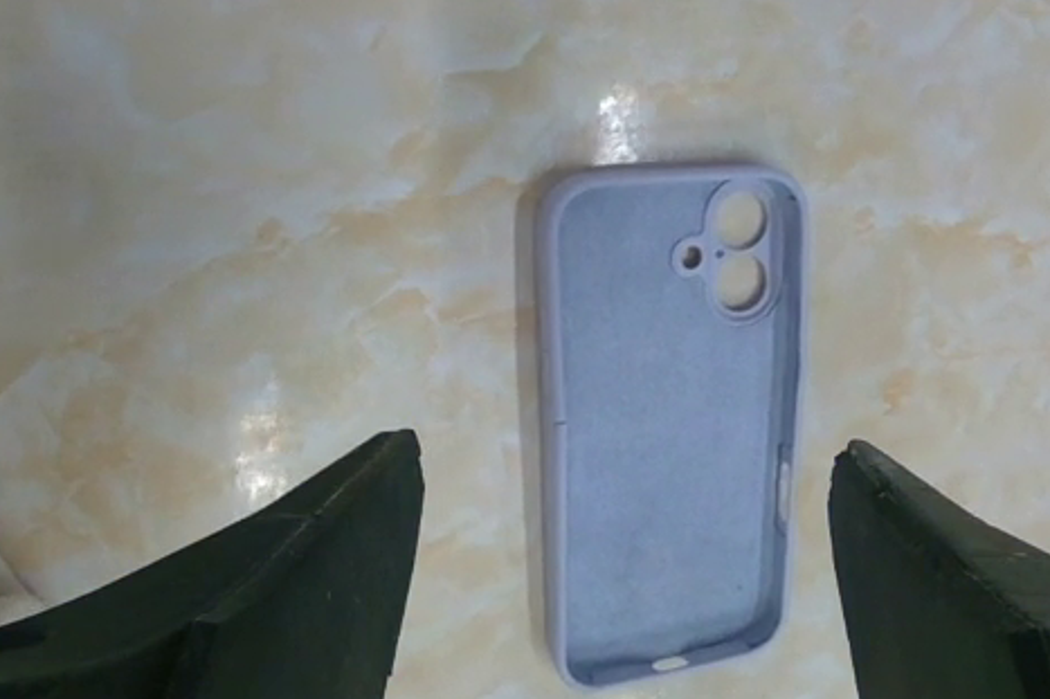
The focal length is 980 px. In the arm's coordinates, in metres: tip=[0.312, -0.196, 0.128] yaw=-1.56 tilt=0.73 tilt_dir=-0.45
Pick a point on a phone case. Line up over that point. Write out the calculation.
Phone case: pixel (668, 360)
Spot straight below the gripper: (454, 320)
Gap right in the image ≈ 0.061 m
Gap up in the image ≈ -0.017 m
Image right, in the arm's axes = (cos(yaw), sin(yaw)) = (cos(-1.56), sin(-1.56)) = (0.011, -1.000)
Image up, in the arm's axes = (-sin(yaw), cos(yaw)) = (1.000, 0.011)
Move = gap right × image right + gap up × image up = 0.061 × (0.011, -1.000) + (-0.017) × (1.000, 0.011) = (-0.016, -0.061) m
Goal = tip + move = (0.312, -0.196) + (-0.016, -0.061) = (0.296, -0.257) m
Distance to move = √((-0.016)² + (-0.061)²) = 0.063 m
Already lined up (within 0.02 m)? 0.063 ≥ 0.02, so no
